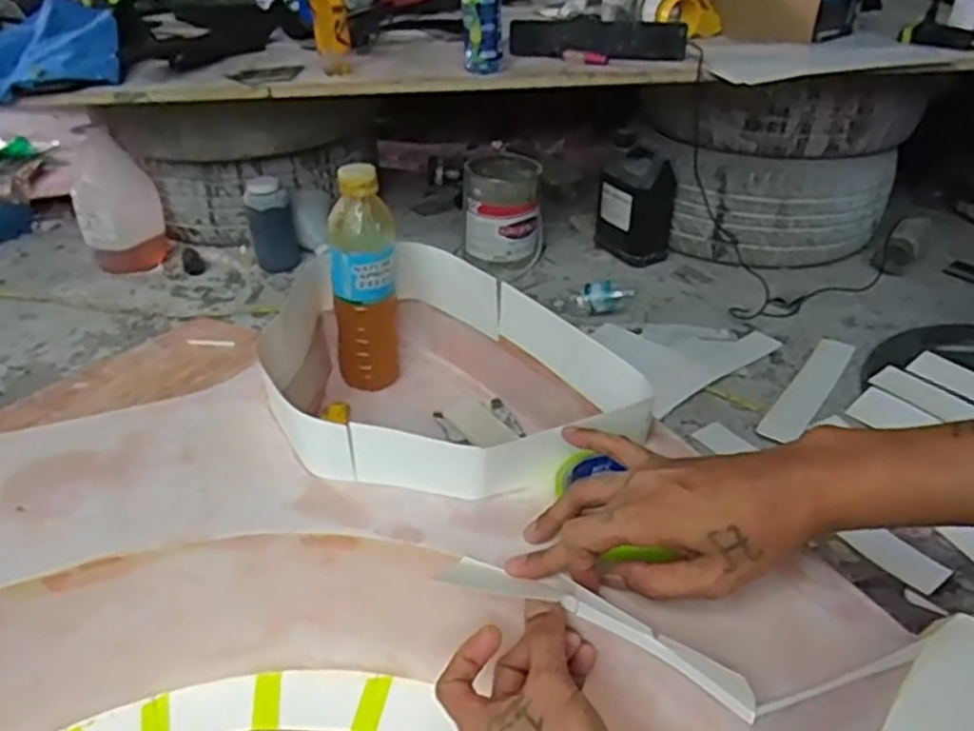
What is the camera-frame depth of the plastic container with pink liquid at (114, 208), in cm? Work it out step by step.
Opposite edges: (92, 127), (140, 271)
Real size parallel to the image plane ~ 32.2 cm
Size in pixels = sqrt((140 - 92)**2 + (271 - 127)**2) = 152 px
Focal length ~ 730 px
Distance = focal length * real size / size in pixels = 730 * 32.2 / 152 = 154.6 cm
